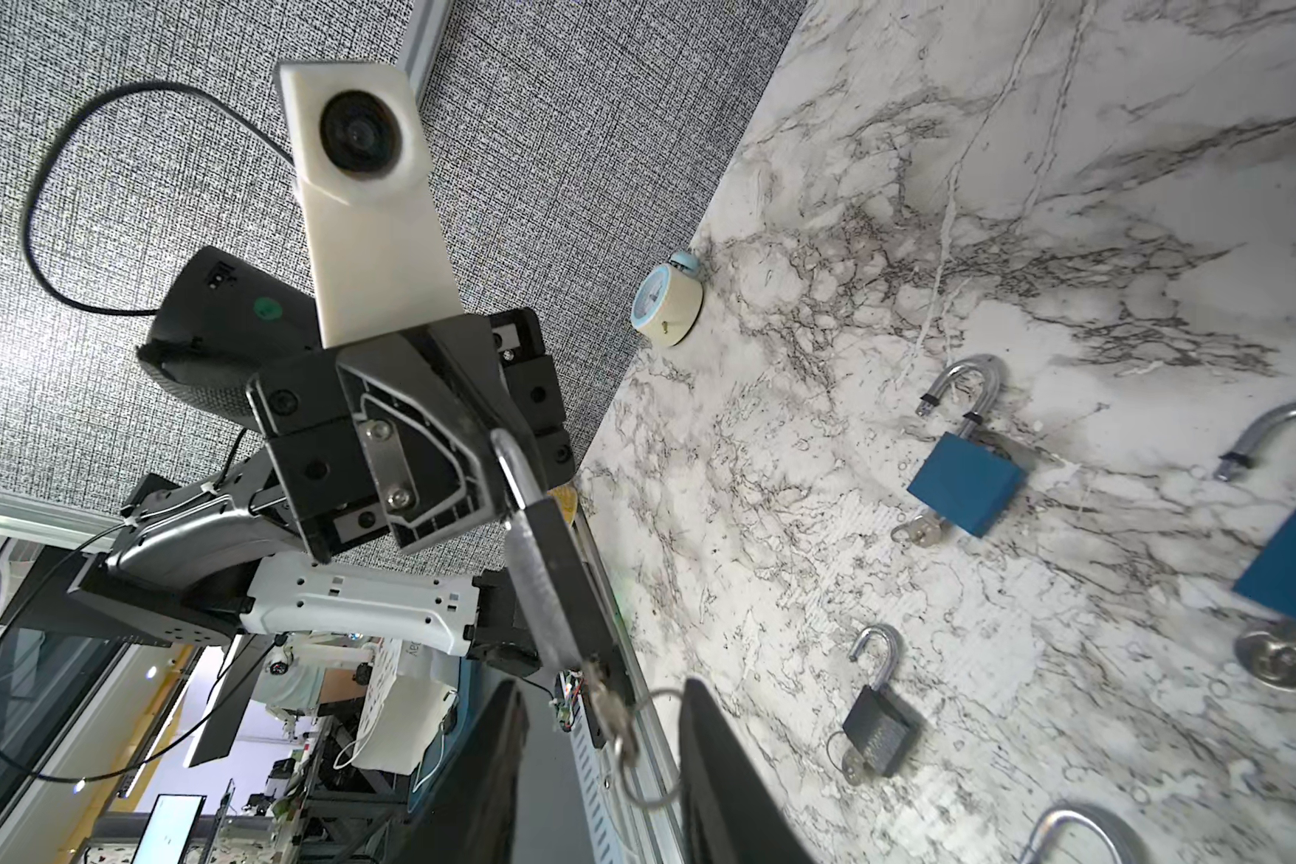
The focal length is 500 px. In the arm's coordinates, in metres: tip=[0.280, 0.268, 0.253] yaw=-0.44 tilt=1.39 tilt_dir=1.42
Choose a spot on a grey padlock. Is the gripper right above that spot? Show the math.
Grey padlock: at (882, 733)
Where the gripper would land: (1134, 813)
Gap right in the picture ~ -0.082 m
Gap up in the picture ~ 0.041 m
Picture right, in the arm's axes = (cos(yaw), sin(yaw)) = (cos(-0.44), sin(-0.44)) = (0.905, -0.426)
Picture up, in the arm's axes = (-sin(yaw), cos(yaw)) = (0.426, 0.905)
Move = gap right * picture right + gap up * picture up = -0.082 * (0.905, -0.426) + 0.041 * (0.426, 0.905) = (-0.057, 0.072) m
Target = tip + move = (0.280, 0.268) + (-0.057, 0.072) = (0.223, 0.340) m
Length of the move = sqrt((-0.057)**2 + 0.072**2) = 0.092 m
Lined up (within 0.02 m)? 0.092 >= 0.02, so no
